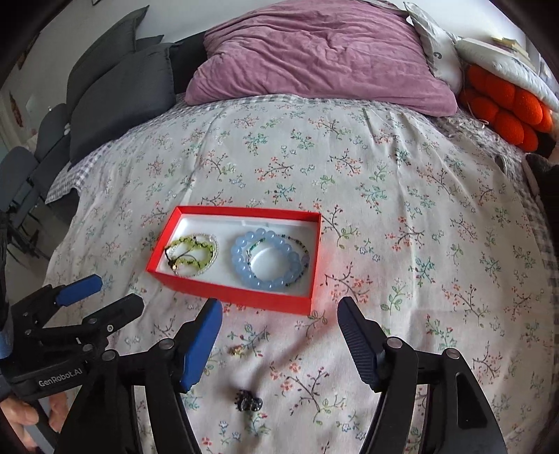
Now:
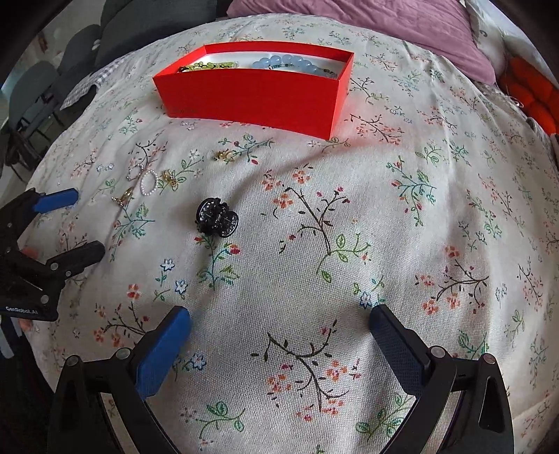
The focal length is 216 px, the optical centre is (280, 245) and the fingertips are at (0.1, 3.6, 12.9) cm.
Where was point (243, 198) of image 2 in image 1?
[260, 385]
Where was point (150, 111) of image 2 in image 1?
[150, 280]
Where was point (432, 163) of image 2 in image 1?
[395, 310]
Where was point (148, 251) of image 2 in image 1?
[205, 418]
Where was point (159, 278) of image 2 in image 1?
[220, 432]
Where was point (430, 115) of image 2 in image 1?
[397, 235]
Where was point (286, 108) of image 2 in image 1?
[272, 306]
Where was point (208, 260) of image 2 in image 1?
[249, 422]
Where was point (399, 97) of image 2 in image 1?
[368, 222]
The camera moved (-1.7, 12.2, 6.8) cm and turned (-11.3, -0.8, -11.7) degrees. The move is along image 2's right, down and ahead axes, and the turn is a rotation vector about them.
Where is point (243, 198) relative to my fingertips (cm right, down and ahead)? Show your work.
Match in image 1: (260, 385)
Lens distortion: too large to triangulate
Estimated depth: about 13.3 cm
Right of the camera = (x - centre x) * depth / focal length = (243 - 280) * 13.3 / 216 = -2.3 cm
Down from the camera = (y - centre y) * depth / focal length = (198 - 245) * 13.3 / 216 = -2.9 cm
From the fingertips = (right, down, depth) - fingertips = (-2.3, -2.9, 13.3) - (0.1, 3.6, 12.9) = (-2.4, -6.5, 0.4) cm
Between the fingers? no
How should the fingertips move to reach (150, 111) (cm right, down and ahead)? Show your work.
Match in image 1: (150, 280)
Lens distortion: too large to triangulate
Estimated depth: about 18.8 cm
Right of the camera: about -15.7 cm
Down from the camera: about -16.2 cm
From the fingertips = (right, down, depth) - fingertips = (-15.7, -16.2, 18.8) - (0.1, 3.6, 12.9) = (-15.8, -19.8, 5.9) cm
Between the fingers? no
